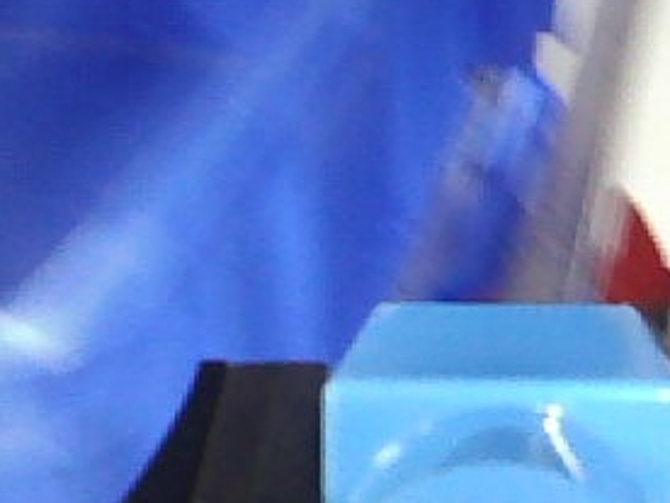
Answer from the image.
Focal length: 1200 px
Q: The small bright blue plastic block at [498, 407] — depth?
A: About 0.098 m.
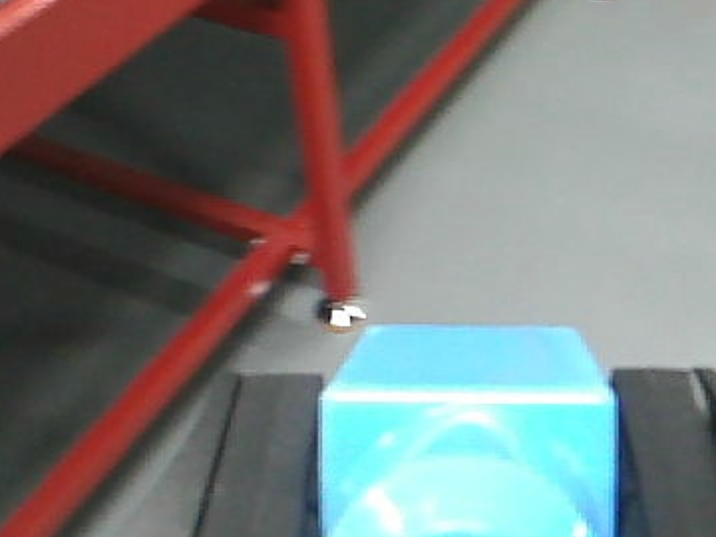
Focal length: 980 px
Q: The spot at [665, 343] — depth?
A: About 1.496 m.
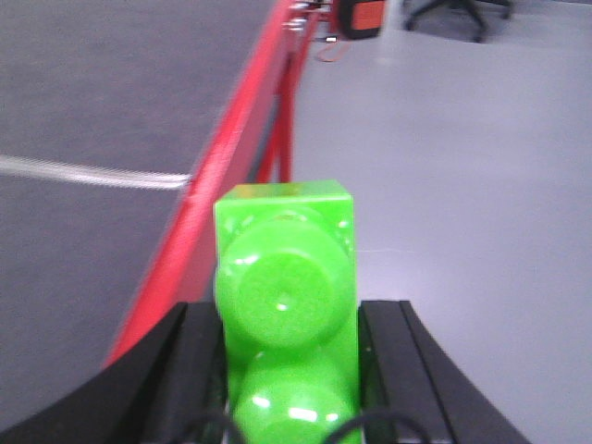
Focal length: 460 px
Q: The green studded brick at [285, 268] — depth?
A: About 0.096 m.
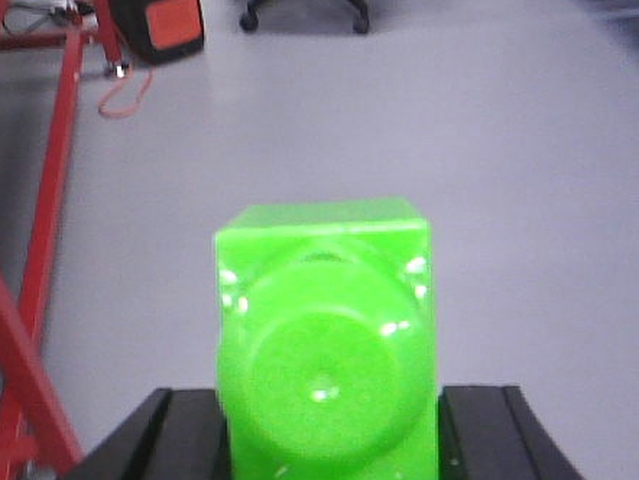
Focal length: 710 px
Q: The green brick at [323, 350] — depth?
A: About 0.095 m.
